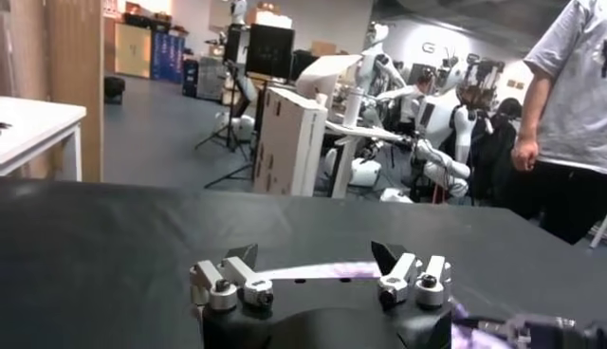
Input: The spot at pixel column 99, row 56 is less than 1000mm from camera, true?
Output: no
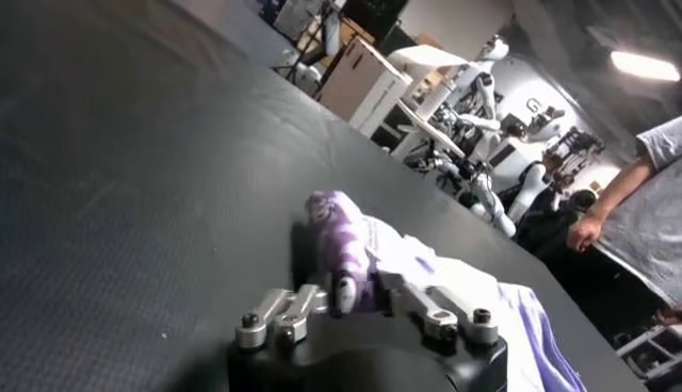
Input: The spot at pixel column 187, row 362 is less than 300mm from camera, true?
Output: yes
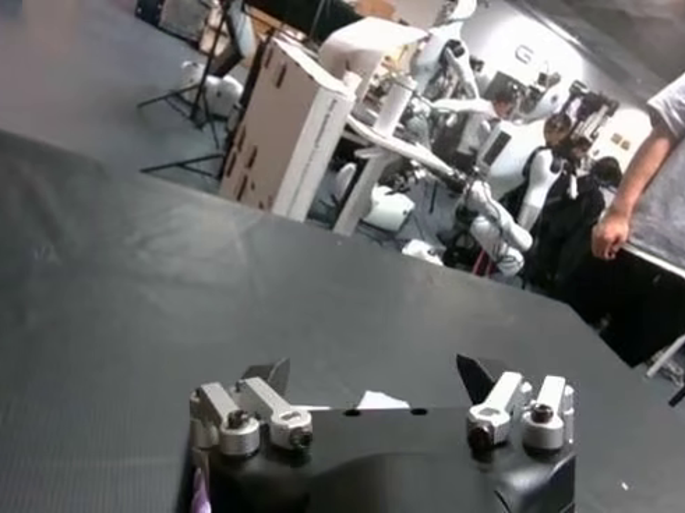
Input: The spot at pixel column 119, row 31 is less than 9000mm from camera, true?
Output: yes
